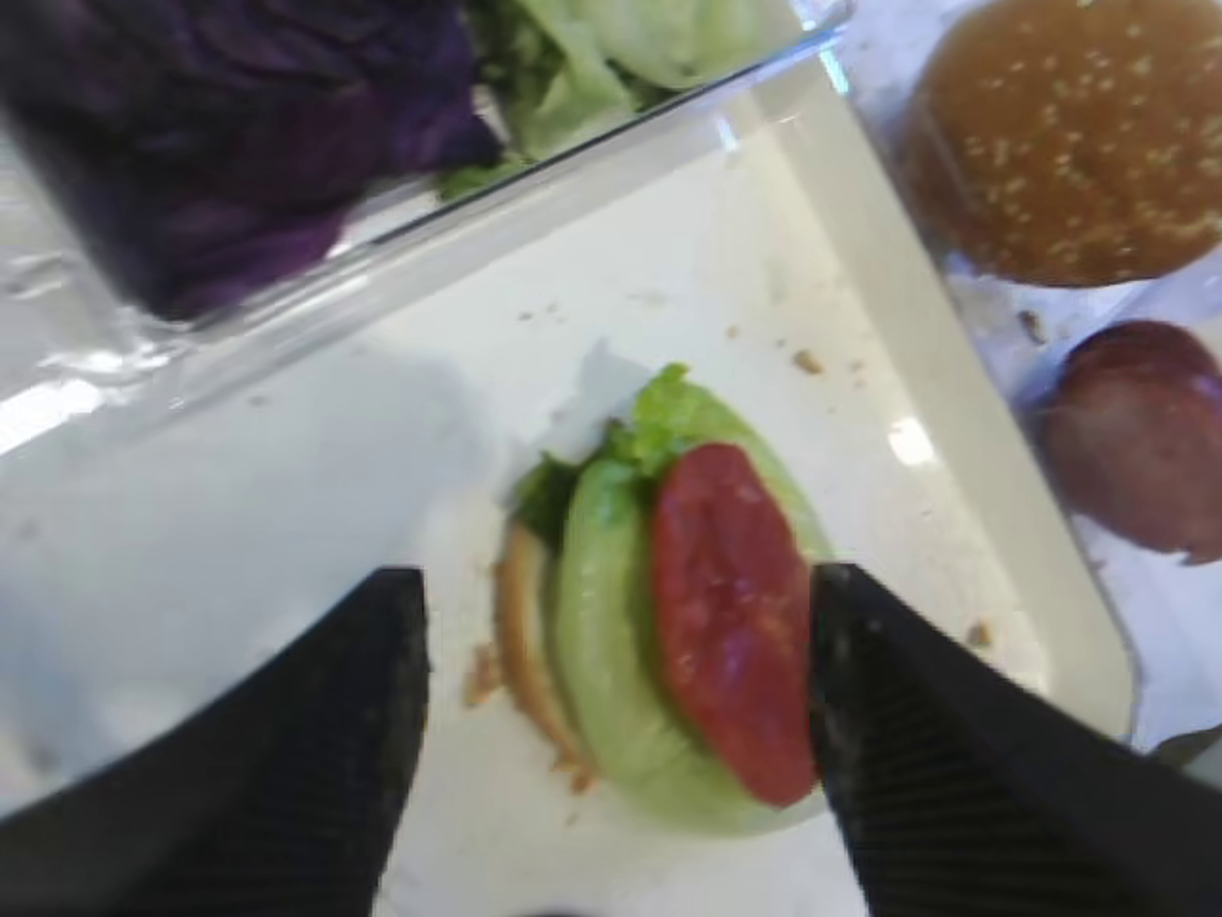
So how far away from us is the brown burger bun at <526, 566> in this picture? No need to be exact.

Looks like 8 inches.

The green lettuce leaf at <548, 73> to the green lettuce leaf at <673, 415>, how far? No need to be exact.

Approximately 4 inches.

